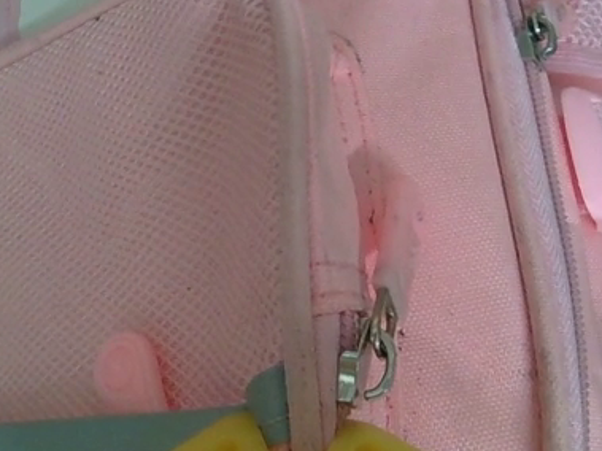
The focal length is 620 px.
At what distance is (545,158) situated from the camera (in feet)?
0.45

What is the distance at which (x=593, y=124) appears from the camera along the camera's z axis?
0.15 m

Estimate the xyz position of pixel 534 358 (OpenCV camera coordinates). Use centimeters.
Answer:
(4.6, 2.6, 12.3)

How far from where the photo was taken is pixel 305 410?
0.08 metres

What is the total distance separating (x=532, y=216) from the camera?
0.434 feet

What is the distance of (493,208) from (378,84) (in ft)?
0.12

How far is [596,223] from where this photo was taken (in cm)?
14.4

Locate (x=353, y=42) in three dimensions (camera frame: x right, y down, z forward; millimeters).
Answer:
(12, -42, 141)

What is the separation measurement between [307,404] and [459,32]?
0.314ft

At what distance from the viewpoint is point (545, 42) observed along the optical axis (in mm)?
142

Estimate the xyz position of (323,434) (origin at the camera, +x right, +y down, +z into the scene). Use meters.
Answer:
(0.003, 0.028, 0.084)

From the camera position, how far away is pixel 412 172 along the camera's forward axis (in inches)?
5.33

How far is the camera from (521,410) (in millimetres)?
121

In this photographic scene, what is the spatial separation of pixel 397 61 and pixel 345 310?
0.07 metres

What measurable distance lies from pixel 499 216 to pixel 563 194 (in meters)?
0.02

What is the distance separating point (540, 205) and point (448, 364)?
0.04 metres

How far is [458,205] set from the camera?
0.13 meters

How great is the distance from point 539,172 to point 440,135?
2.3 cm
